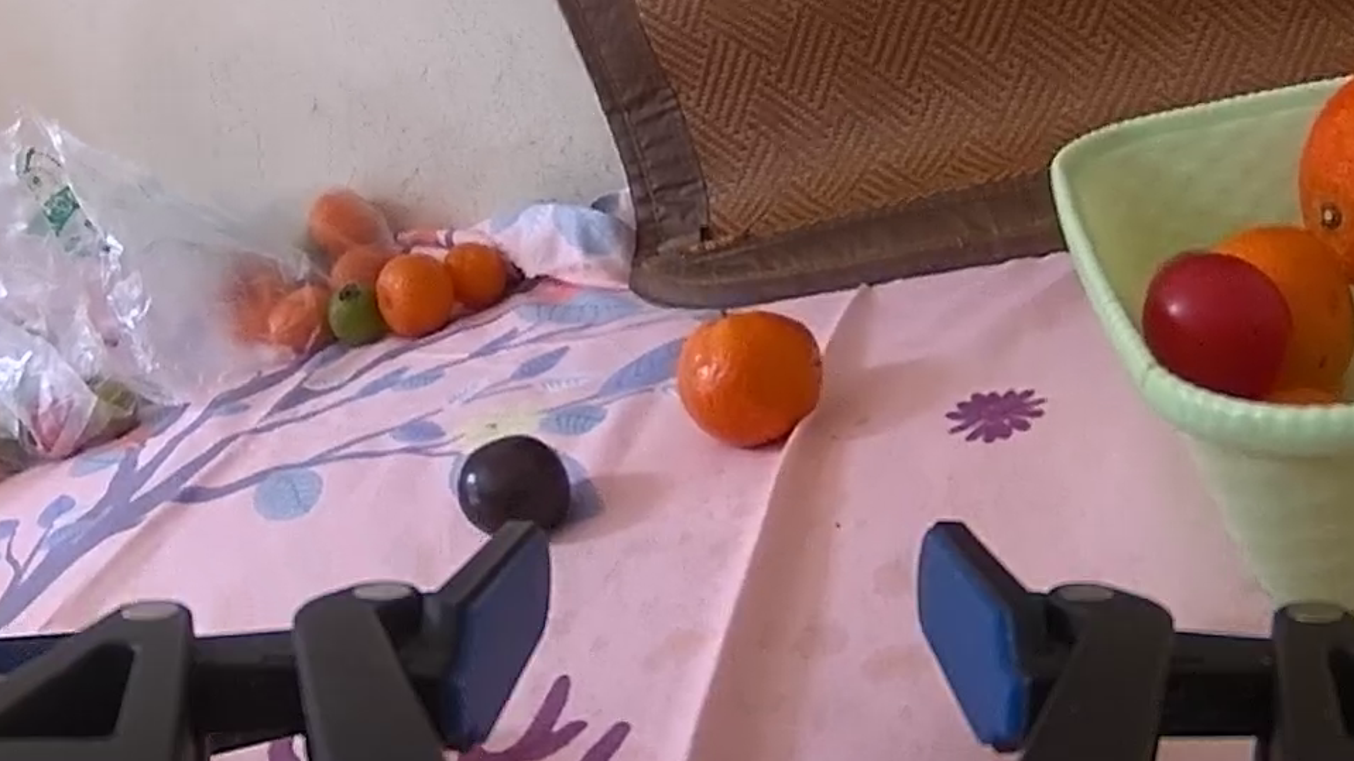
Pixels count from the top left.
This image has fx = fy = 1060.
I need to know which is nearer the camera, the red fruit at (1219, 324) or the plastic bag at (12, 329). the red fruit
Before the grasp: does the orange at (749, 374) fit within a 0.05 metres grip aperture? yes
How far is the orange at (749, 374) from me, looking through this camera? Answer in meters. roughly 0.270 metres
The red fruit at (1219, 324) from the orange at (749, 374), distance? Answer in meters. roughly 0.126 metres
